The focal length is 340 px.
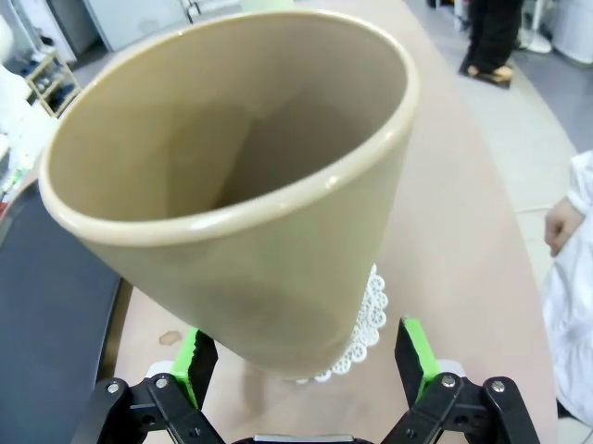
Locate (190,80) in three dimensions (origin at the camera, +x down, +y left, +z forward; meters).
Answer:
(-0.051, 0.036, 0.101)

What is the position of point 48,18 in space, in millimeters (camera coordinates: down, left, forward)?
(-2805, 3285, 2831)

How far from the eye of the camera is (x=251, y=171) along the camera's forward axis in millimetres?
128

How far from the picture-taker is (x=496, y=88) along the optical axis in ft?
5.30

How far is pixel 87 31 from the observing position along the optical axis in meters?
3.64

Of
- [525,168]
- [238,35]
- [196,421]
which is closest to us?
[196,421]

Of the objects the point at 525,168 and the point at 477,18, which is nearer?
the point at 525,168

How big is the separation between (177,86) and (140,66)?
0.02 m

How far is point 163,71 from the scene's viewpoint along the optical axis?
92 mm

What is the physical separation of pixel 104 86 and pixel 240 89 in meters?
0.05

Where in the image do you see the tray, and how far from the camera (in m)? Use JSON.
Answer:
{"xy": [46, 306], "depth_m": 0.236}

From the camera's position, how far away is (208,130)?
117 mm

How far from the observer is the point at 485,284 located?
7.26 inches

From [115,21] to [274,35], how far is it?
4.42 metres

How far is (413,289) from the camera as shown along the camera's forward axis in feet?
0.63

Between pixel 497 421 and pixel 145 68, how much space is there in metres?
0.15

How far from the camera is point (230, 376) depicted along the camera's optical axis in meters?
0.18

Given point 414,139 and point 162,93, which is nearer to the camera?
point 162,93

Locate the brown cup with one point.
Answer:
[242,185]
